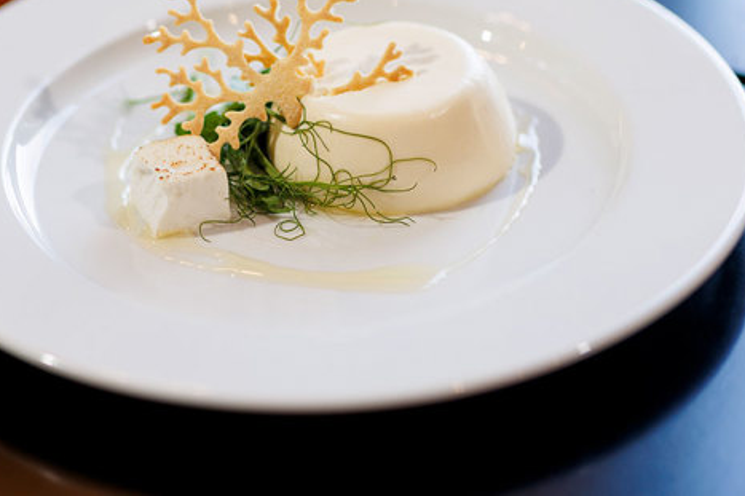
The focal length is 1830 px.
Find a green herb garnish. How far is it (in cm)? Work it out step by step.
Position in the image: (283, 187)
Edge pixels: (174, 129), (407, 190)
Size in the image = sqrt((407 - 174)^2 + (190 - 129)^2) = 241 px
Real size: about 7.4 cm
Distance from the camera = focal length * real size / size in the image = 1830 * 7.4 / 241 = 56.2 cm
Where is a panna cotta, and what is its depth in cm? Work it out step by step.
Position in the image: (407, 120)
Edge pixels: (273, 133), (512, 133)
Size in the image = 512 - 273 = 239 px
Real size: about 7.4 cm
Distance from the camera = focal length * real size / size in the image = 1830 * 7.4 / 239 = 56.7 cm
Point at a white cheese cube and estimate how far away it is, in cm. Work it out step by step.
Position in the image: (177, 185)
Edge pixels: (131, 163), (230, 211)
Size in the image = sqrt((230 - 131)^2 + (211 - 163)^2) = 110 px
Real size: about 3.3 cm
Distance from the camera = focal length * real size / size in the image = 1830 * 3.3 / 110 = 54.9 cm
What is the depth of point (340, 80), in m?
0.573
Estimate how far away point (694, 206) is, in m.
0.516
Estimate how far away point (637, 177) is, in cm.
53.8
